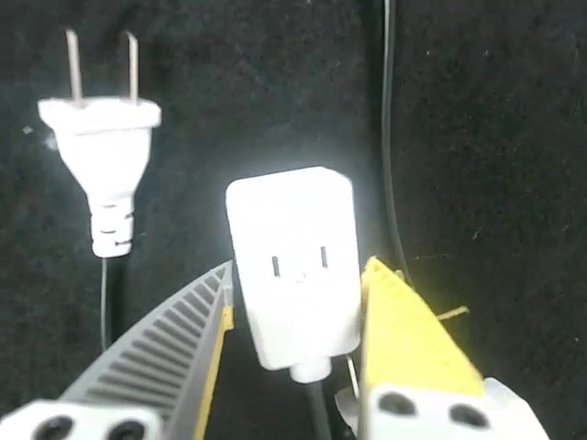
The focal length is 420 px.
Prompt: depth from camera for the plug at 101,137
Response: 4in

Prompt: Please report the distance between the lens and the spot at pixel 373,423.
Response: 3in

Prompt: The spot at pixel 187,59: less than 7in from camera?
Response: yes

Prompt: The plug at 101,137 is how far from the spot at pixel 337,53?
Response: 3in

